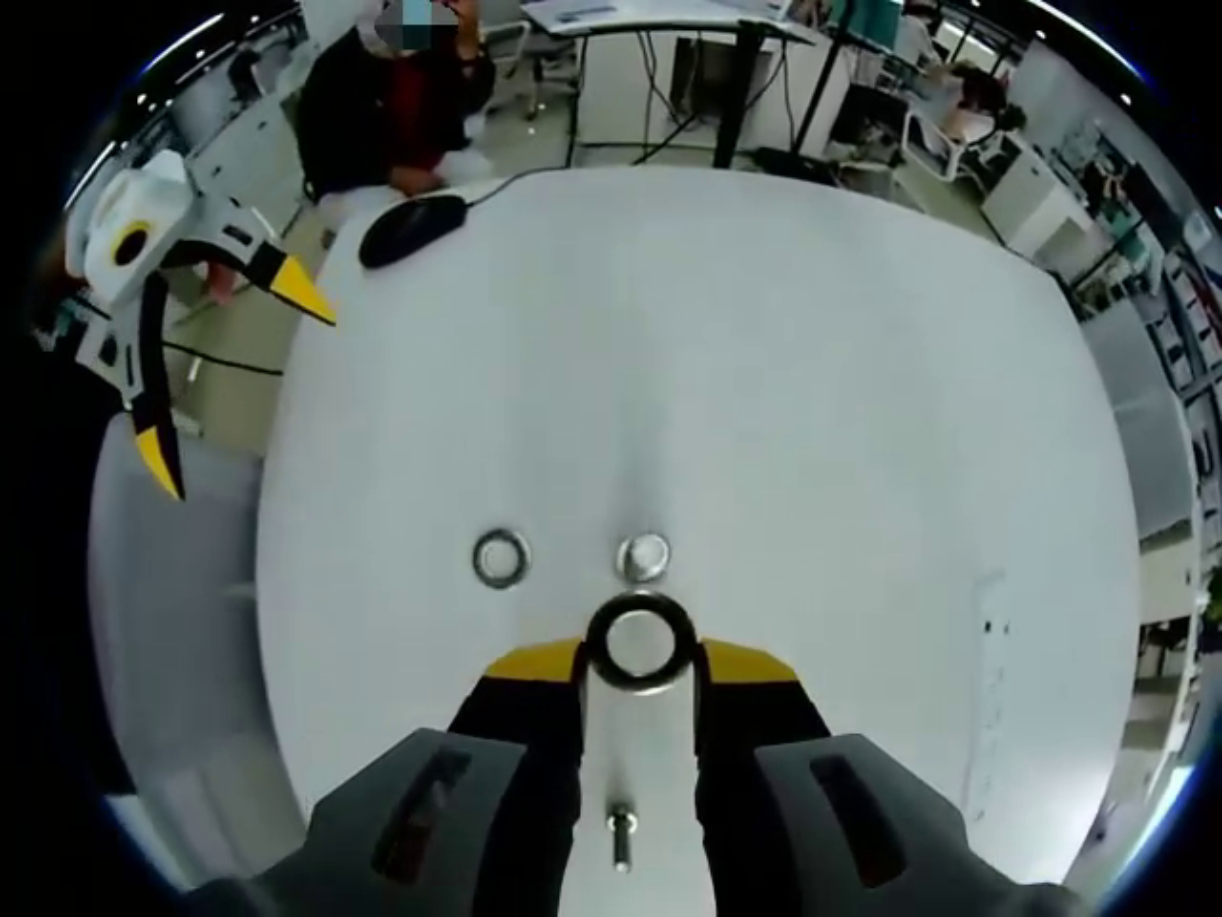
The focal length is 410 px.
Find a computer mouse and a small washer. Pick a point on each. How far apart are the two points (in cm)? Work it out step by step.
Computer mouse: pixel (413, 224), depth ≈ 27.4 cm
Small washer: pixel (503, 553), depth ≈ 22.4 cm
Offset in the image plane ≈ 28.8 cm
Depth offset = 27.4 - 22.4 = 5.0 cm
Straight-line distance = √(offset in the image plane² + depth offset²) = √(28.8² + 5.0²) = 29.2 cm
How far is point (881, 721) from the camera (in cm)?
19.4
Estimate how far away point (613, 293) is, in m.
0.280
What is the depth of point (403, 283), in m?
0.283
